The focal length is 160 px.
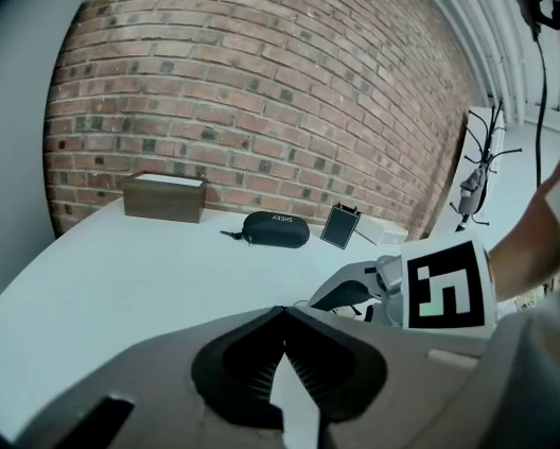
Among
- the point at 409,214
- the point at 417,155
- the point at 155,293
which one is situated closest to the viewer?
the point at 155,293

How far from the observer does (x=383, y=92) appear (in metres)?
0.482

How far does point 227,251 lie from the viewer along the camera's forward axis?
32.1cm

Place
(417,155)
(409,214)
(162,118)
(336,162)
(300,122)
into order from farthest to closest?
1. (409,214)
2. (417,155)
3. (336,162)
4. (300,122)
5. (162,118)

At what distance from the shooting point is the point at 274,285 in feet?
0.883

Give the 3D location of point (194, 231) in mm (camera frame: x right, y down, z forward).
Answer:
(-199, 17, 350)

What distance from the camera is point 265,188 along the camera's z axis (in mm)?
531

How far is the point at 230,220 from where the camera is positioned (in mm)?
463

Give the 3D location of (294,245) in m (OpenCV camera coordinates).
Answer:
(0.036, 0.053, 0.394)

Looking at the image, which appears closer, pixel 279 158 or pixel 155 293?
pixel 155 293

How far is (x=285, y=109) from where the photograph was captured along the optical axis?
0.437 m

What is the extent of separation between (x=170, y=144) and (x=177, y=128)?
50 mm

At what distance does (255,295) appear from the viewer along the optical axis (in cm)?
23.6

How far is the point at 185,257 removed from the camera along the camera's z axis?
265mm

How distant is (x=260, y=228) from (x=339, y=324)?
28.8 centimetres

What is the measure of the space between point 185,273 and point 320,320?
0.777 ft

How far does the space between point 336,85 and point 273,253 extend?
1.933ft

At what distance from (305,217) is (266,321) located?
1.857 feet

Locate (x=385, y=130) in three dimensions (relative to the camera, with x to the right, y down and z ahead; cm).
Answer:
(45.3, -41.2, 56.1)

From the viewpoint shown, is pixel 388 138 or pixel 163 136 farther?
pixel 388 138

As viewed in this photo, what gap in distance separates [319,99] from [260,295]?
0.589m

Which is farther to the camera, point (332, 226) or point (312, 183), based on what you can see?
point (312, 183)

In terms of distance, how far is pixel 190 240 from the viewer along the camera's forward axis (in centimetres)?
31.5
